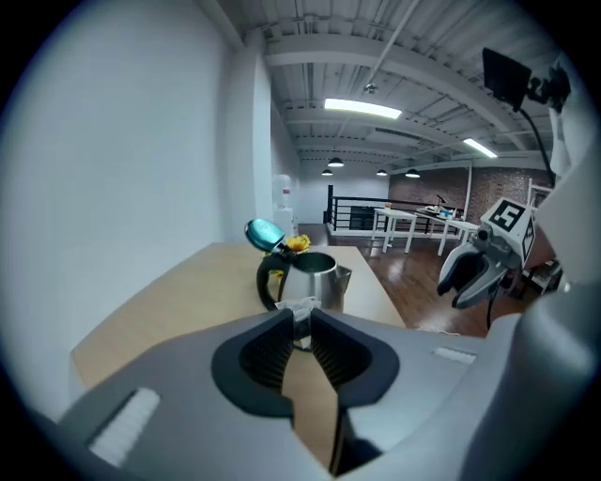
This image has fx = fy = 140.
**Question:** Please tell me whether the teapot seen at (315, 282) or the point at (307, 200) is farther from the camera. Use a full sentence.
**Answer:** Of the teapot seen at (315, 282) and the point at (307, 200), the one farther from the camera is the point at (307, 200).

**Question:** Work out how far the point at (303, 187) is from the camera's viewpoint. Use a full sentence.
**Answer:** Looking through the camera, the point at (303, 187) is about 17.2 feet away.

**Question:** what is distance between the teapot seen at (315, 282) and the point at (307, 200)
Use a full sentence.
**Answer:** Measured in 3D, the distance from the teapot seen at (315, 282) to the point at (307, 200) is 17.7 feet.

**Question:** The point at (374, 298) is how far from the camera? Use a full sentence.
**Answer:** Relative to the camera, the point at (374, 298) sits at a depth of 1.4 feet.

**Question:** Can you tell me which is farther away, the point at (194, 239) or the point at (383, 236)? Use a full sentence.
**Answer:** Of the point at (194, 239) and the point at (383, 236), the one sitting further away is the point at (383, 236).

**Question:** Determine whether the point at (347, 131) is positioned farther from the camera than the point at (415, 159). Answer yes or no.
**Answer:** No.

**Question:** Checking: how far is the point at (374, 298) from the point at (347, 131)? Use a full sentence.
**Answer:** As the crow flies, the point at (374, 298) to the point at (347, 131) is 16.0 feet.

